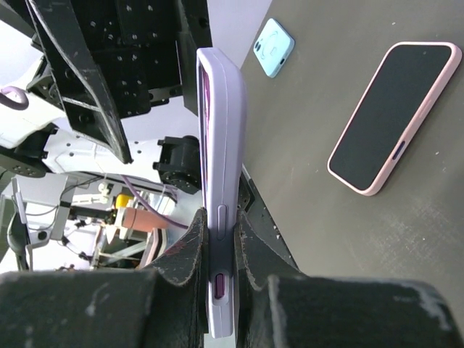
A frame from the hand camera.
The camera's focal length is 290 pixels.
- Looking at the image, how far left or right of the fingertips is the phone at (415,72)?
a: 174 mm right
b: 174 mm left
- a
- What's the z-distance of the phone at (415,72) from the camera?
a: 609 mm
b: 398 mm
c: 931 mm
d: 261 mm
- d
- Question for the scene: gripper goes 110 mm ahead in its facing direction — is the pink case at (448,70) still beyond it?
a: Yes
b: No
- a
- Compared with the jaws, is the pink case on the left or the right?
a: left
b: right
- b
